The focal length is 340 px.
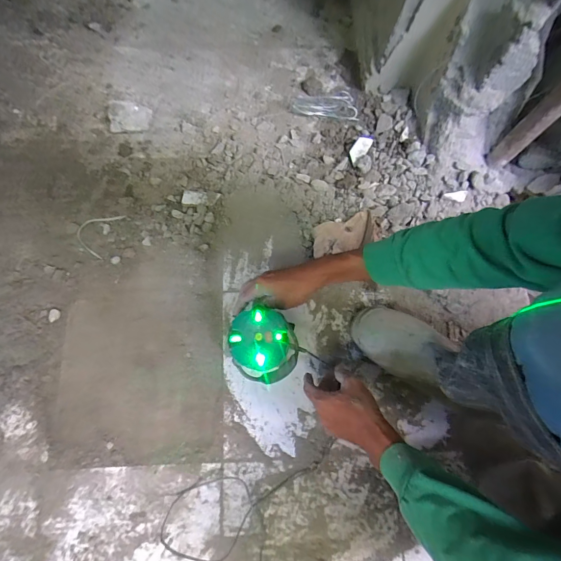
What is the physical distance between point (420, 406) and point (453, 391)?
0.176m

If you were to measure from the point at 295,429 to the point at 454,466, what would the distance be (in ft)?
0.982

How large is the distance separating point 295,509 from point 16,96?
3.568 ft

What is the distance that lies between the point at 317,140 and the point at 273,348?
0.523m

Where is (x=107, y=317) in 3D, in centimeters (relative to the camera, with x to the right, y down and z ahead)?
(-33.7, 7.0, 64.9)

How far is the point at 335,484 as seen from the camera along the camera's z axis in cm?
60.1

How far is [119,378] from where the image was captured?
61.6cm

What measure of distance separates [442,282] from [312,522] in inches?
18.12

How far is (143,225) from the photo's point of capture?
694 millimetres

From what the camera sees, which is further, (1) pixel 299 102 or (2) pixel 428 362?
(1) pixel 299 102

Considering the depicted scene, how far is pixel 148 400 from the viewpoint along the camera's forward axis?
0.610 m

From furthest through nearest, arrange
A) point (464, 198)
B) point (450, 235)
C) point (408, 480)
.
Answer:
point (464, 198) → point (450, 235) → point (408, 480)

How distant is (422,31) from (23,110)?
920mm

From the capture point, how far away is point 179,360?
0.631 m

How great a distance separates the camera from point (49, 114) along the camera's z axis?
2.545 ft

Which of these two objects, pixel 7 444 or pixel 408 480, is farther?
pixel 7 444

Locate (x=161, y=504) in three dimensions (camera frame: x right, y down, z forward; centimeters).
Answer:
(-20.3, 37.9, 57.8)

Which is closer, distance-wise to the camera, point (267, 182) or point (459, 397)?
point (459, 397)

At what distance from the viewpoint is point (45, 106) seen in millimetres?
784

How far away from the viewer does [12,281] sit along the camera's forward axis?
2.176 ft

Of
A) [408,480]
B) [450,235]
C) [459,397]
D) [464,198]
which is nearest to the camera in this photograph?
[408,480]

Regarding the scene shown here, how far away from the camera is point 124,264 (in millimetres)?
672

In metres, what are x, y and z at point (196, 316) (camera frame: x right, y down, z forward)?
(-0.161, 0.069, 0.648)
